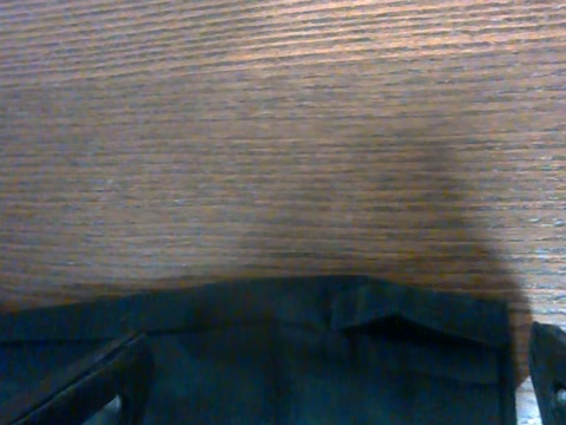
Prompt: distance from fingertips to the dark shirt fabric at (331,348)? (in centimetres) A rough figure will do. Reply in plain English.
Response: About 1 cm straight-line.

